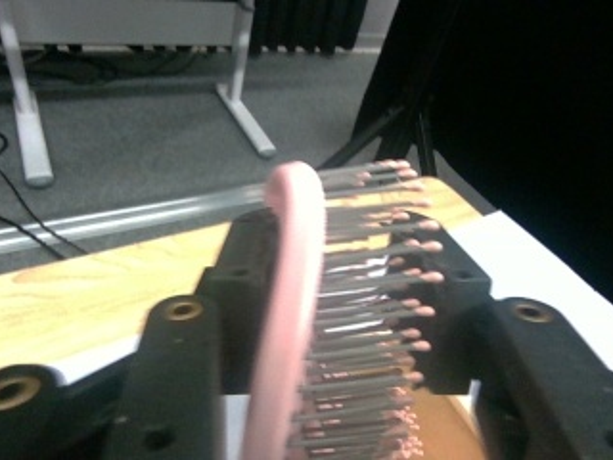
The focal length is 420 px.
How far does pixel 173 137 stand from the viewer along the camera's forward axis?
4.842 ft

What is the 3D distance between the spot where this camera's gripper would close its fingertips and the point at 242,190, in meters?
1.276

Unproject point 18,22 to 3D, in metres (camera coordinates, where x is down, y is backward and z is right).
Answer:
(-0.614, -1.191, -0.851)

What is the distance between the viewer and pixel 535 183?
1196 mm

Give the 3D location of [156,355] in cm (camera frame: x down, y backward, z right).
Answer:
(1.9, -6.1, -2.2)

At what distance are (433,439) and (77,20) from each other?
1517mm

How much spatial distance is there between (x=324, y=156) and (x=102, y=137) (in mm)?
796

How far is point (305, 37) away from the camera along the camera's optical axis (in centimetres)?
221.8

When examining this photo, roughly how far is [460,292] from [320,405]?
1.35 inches

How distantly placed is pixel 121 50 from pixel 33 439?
6.963 ft

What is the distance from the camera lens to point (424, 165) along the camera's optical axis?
1437 mm

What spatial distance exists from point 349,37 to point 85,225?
1875mm

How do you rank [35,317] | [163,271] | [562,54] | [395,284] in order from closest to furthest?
[395,284] → [35,317] → [163,271] → [562,54]

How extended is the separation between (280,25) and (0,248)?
5.428ft

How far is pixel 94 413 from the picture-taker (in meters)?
0.060

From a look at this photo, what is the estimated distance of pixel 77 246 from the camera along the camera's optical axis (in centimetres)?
105.8

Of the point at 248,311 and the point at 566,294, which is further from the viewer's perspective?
the point at 566,294

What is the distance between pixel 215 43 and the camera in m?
1.538

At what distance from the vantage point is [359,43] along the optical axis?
2.521m

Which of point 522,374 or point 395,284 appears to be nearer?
point 522,374

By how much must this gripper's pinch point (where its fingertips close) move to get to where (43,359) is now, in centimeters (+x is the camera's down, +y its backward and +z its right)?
(7.7, -15.2, -17.9)

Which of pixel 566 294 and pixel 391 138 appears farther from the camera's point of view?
pixel 391 138

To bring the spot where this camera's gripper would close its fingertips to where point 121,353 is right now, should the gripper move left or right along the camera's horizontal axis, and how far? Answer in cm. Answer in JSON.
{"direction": "left", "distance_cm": 12.5}

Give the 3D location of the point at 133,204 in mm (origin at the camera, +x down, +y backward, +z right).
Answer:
(-76, -1206, -510)

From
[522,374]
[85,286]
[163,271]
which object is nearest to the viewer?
[522,374]

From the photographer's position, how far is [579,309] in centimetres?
40.0

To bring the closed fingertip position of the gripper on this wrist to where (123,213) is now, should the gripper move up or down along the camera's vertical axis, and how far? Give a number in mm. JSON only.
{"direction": "up", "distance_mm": 54}
